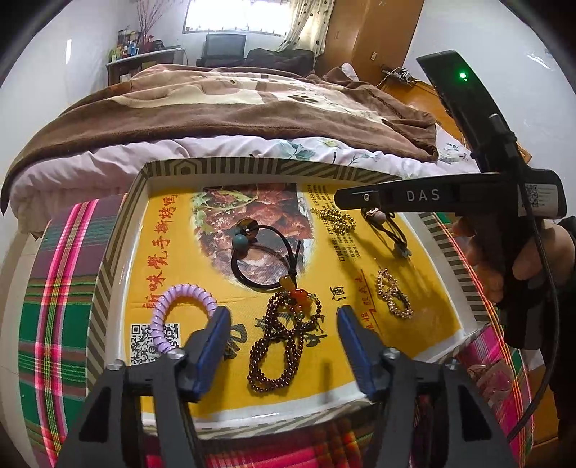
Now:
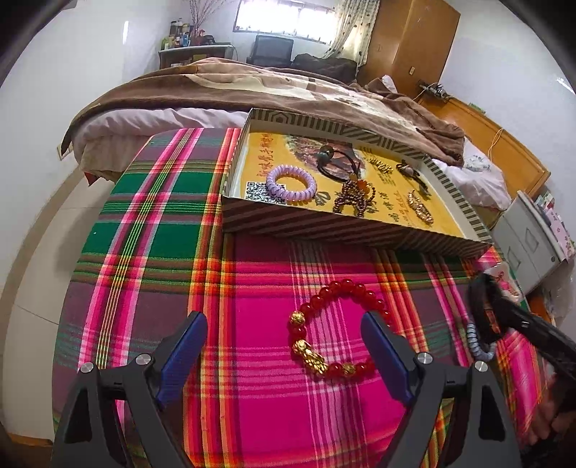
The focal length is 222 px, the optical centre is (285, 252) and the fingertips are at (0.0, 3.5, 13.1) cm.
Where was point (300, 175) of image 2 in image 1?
[199, 301]
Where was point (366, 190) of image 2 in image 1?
[306, 305]
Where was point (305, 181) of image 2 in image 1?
[207, 312]
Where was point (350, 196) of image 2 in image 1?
[279, 325]
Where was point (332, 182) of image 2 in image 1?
[253, 295]
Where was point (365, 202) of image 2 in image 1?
[305, 327]
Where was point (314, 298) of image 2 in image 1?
out of view
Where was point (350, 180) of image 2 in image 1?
[281, 290]
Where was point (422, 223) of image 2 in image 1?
[395, 325]
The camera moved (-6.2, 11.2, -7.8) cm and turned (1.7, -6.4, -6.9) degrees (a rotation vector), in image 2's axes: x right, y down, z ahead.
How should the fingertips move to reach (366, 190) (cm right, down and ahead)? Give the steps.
In image 1: (306, 305)
Lens distortion: small
Corrected for the turn = (306, 305) rotated by (-1.7, 6.4, 6.9) degrees = (324, 317)
Parallax in y = 317 - 190 = 127 px
Pixels from centre = 317 - 252 = 65 px
Depth = (focal length × move down - pixels from centre × move ahead) / parallax = (222 × 11.2 - 65 × (-7.8)) / 127 = (2486.4 - (-507)) / 127 = 2993.4 / 127 = 23.6 cm
Right of the camera ≈ 9.3 cm
Down from the camera ≈ -7.1 cm
From the fingertips = (right, down, depth) - fingertips = (9.3, -7.1, 23.6) - (0.0, 3.5, 13.1) = (9.3, -10.6, 10.5) cm
Would closing now pinch that exact spot? no
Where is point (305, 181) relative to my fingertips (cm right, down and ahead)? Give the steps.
In image 1: (207, 312)
Lens distortion: small
Corrected for the turn = (207, 312) rotated by (-1.7, 6.4, 6.9) degrees = (227, 309)
Parallax in y = 309 - 181 = 128 px
Pixels from centre = 309 - 252 = 57 px
Depth = (focal length × move down - pixels from centre × move ahead) / parallax = (222 × 11.2 - 57 × (-7.8)) / 128 = (2486.4 - (-444.6)) / 128 = 2931 / 128 = 22.9 cm
Right of the camera ≈ 2.1 cm
Down from the camera ≈ -7.6 cm
From the fingertips = (right, down, depth) - fingertips = (2.1, -7.6, 22.9) - (0.0, 3.5, 13.1) = (2.1, -11.1, 9.8) cm
Would closing now pinch that exact spot? no
